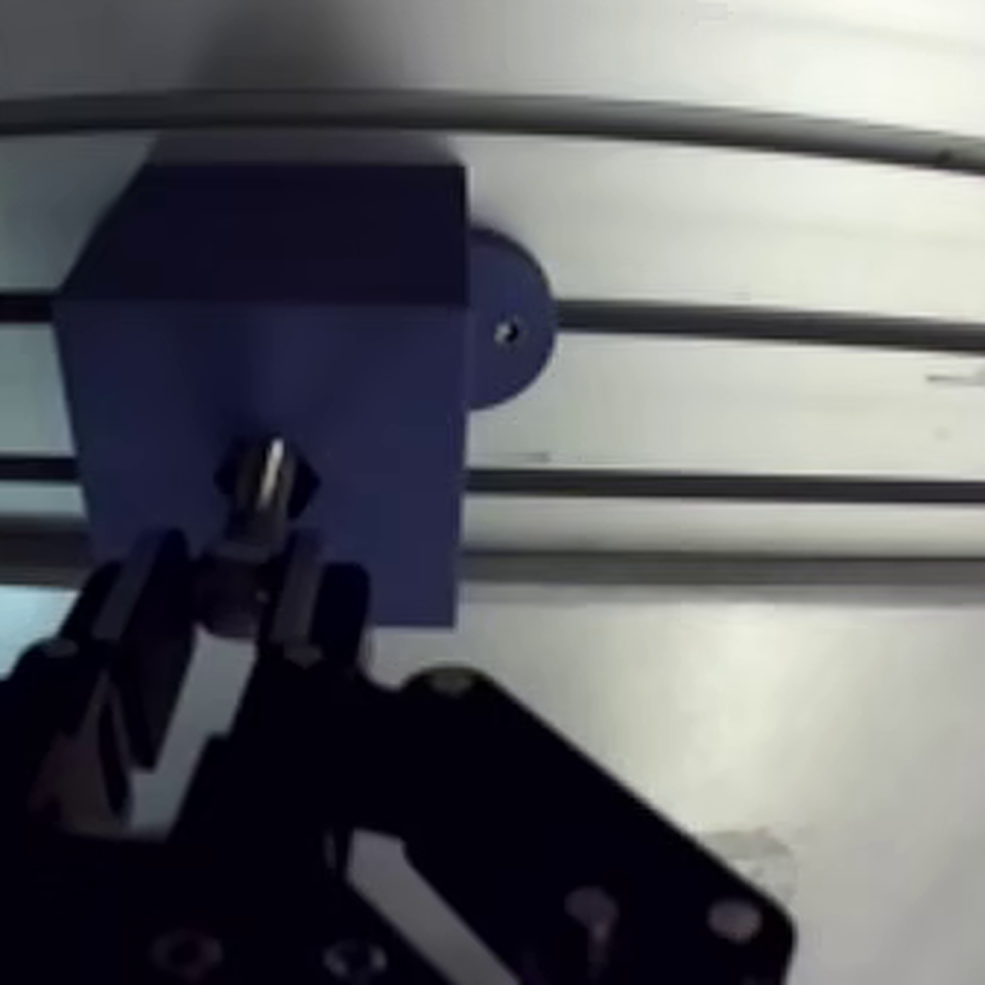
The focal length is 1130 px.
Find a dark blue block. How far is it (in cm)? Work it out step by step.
Location: (258, 322)
Opposite edges: (68, 396), (466, 396)
Size in the image = 466 − 68 = 398 px
True size ≈ 7.3 cm
Depth = focal length × true size / size in the image = 1130 × 7.3 / 398 = 20.7 cm
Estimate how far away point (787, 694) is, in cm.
32.9
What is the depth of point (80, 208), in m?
0.251
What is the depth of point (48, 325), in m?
0.269
